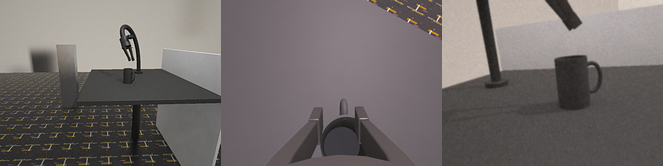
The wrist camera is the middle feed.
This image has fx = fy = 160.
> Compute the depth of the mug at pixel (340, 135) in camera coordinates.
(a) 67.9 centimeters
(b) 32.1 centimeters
b
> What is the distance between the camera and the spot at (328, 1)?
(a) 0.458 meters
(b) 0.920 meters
a
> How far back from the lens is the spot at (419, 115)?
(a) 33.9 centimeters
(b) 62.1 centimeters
a
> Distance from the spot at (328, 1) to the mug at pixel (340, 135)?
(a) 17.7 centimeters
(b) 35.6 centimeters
b
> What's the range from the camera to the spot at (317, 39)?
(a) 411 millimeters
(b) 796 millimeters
a
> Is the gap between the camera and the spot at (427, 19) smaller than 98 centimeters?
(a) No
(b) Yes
a
